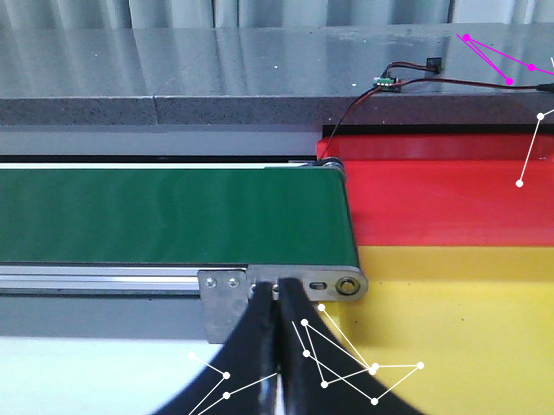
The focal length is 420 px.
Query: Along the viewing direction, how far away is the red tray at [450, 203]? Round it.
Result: 47cm
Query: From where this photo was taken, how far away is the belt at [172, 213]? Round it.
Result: 35cm
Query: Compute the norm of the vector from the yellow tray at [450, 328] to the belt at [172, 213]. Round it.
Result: 23cm
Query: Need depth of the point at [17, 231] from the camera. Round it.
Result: 34cm
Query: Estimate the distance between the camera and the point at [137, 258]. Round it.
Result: 30cm
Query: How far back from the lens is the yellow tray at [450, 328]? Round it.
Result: 32cm
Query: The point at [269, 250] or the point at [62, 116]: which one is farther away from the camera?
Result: the point at [62, 116]
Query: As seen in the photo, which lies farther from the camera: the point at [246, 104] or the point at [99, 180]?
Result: the point at [246, 104]
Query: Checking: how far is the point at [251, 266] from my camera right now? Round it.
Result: 29cm
